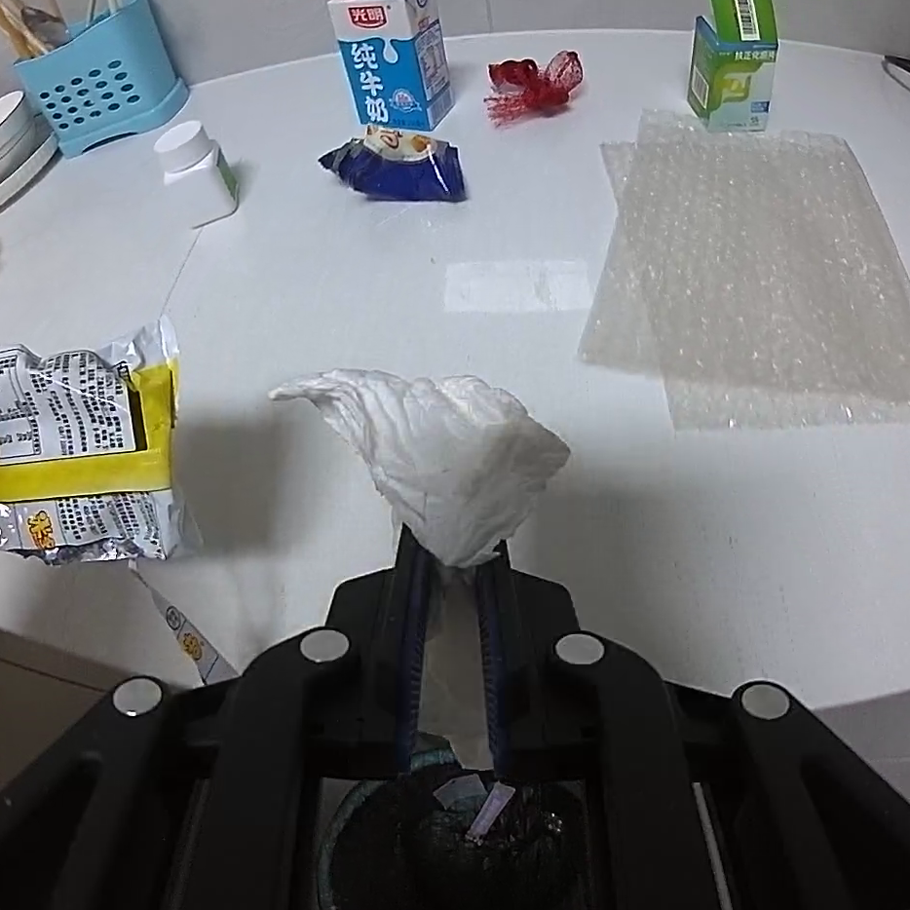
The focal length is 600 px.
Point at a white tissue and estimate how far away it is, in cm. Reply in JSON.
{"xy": [461, 464], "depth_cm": 12.1}
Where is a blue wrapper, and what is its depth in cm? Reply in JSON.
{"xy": [391, 165], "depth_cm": 34.8}
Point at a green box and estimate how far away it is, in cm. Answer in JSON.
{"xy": [732, 51], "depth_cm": 31.7}
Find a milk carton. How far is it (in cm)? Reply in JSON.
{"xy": [385, 24], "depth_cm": 34.9}
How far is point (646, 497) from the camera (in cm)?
24.0
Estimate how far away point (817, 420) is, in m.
0.24
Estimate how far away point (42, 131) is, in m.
0.50
